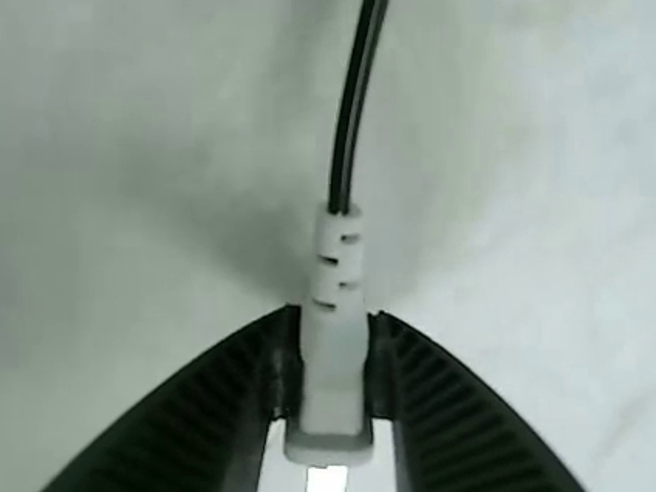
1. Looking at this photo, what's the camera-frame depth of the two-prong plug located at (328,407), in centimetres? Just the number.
11.9
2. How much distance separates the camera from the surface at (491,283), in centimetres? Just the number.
13.2
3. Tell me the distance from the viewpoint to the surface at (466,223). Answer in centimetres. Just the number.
12.7
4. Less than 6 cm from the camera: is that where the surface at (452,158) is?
no
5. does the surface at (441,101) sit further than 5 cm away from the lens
yes
